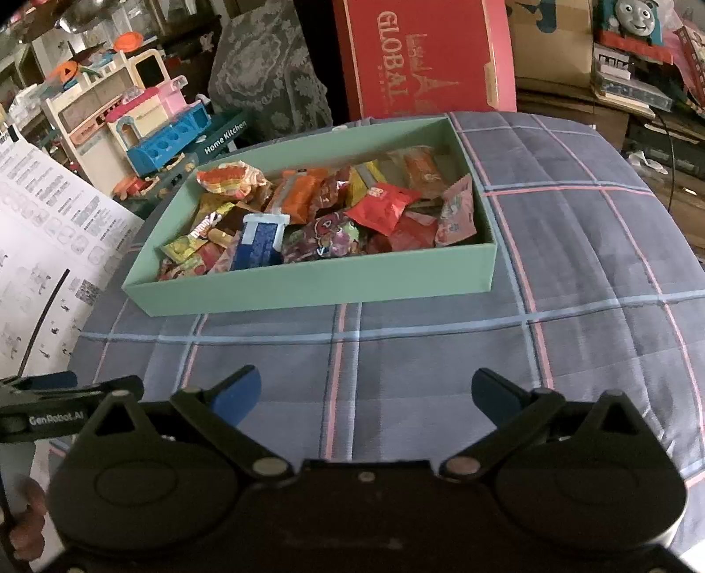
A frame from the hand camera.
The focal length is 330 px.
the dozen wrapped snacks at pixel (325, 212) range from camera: 350 mm.
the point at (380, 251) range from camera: 286 mm.
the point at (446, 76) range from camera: 513 mm.
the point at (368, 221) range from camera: 294 mm.
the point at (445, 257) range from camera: 241 mm.
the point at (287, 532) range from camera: 39 mm.
